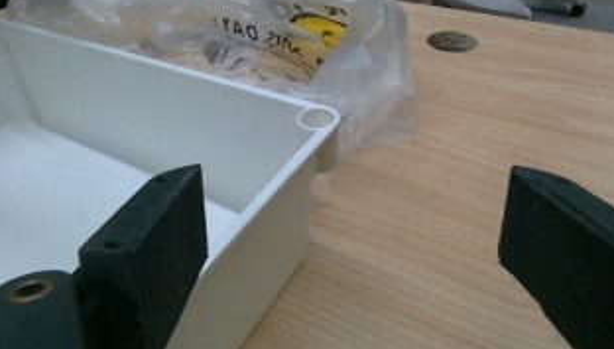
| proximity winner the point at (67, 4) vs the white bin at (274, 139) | The white bin at (274, 139) |
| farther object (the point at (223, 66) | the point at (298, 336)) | The point at (223, 66) |
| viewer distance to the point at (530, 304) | 20.3 centimeters |
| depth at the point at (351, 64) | 25.0 centimeters |
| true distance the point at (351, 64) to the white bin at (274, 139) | 7.3 centimeters |
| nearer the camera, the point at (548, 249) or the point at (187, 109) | The point at (548, 249) |
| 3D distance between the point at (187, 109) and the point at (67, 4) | 15.0 centimeters |
